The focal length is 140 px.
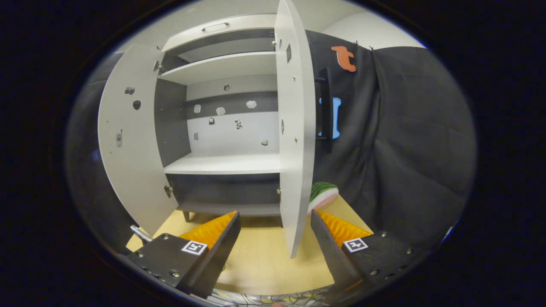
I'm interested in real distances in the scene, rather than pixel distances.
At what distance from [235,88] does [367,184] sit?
1271 millimetres

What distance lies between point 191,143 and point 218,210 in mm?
454

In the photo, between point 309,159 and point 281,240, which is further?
point 281,240

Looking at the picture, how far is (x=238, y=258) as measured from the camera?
0.397 metres

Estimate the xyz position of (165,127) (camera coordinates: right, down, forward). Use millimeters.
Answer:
(-489, -154, 461)

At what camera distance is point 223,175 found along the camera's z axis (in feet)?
2.583

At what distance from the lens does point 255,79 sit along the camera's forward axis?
1.947 feet

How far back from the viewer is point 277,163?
0.519 meters

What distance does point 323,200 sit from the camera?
0.661 metres

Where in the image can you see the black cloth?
(410, 149)

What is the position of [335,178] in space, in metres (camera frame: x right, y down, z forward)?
(0.479, 0.189, 0.948)

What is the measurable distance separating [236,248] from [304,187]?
0.525 m

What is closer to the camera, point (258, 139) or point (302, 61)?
point (302, 61)

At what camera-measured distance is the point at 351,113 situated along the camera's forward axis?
762mm

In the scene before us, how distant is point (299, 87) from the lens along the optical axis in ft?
0.500

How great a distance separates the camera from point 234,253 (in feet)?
1.368

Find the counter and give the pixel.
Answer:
[264,264]

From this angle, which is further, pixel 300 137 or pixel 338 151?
pixel 338 151

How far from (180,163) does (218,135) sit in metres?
0.268
